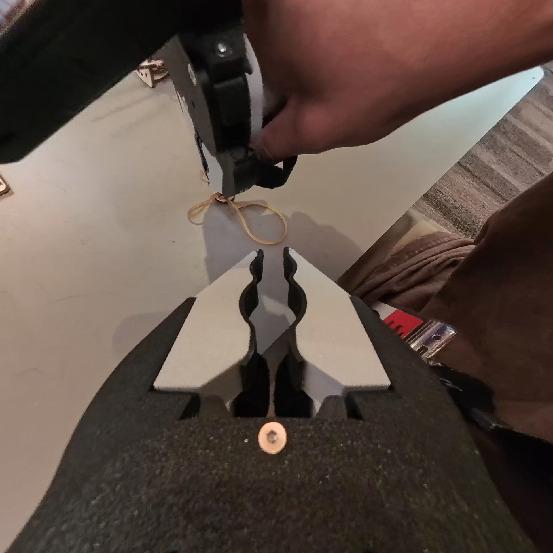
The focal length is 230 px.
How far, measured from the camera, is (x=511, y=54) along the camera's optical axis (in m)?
0.09

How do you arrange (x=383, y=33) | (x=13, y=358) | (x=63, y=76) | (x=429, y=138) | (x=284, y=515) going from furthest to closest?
(x=429, y=138)
(x=13, y=358)
(x=383, y=33)
(x=63, y=76)
(x=284, y=515)

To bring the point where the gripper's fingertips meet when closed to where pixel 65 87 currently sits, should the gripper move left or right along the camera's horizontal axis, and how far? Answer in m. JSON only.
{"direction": "left", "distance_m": 0.061}

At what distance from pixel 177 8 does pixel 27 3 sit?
0.109 feet

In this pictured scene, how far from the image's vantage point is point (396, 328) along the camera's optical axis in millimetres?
214

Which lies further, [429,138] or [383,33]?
[429,138]

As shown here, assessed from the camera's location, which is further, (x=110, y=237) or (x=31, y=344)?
(x=110, y=237)

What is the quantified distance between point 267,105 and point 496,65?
0.10 metres

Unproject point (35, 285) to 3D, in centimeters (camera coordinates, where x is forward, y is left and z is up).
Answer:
(18.6, 19.3, -0.7)

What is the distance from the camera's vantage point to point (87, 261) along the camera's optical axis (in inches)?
7.76

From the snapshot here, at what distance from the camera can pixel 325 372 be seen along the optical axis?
2.65 inches

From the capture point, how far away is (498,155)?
1.31 metres

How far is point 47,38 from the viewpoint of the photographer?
0.183 feet

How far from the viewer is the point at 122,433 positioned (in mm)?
54

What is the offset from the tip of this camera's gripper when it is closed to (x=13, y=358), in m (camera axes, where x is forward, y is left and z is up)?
(0.015, 0.190, -0.073)

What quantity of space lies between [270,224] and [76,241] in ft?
0.56

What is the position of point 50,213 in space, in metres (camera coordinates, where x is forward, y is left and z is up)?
(0.207, 0.202, 0.056)

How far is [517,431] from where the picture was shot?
0.12 metres

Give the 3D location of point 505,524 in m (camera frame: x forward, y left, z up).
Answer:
(0.042, -0.041, -0.045)

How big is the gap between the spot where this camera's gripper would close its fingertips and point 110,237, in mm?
159

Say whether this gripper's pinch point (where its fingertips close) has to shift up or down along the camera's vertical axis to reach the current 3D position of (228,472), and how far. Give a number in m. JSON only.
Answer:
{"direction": "down", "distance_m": 0.052}

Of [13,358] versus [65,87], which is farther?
[13,358]

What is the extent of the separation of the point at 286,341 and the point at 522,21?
0.652ft

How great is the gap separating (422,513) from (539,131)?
7.544 ft

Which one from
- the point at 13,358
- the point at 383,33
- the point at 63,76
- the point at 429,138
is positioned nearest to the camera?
the point at 63,76

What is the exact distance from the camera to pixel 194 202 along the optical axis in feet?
0.75

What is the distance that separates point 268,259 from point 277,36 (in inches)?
5.83
